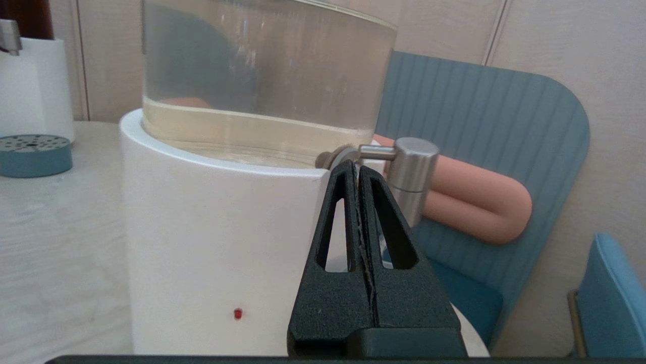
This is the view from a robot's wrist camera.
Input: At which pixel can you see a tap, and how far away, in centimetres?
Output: <414, 174>, 18.7 centimetres
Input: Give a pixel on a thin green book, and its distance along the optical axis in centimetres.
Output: Thin green book not found.
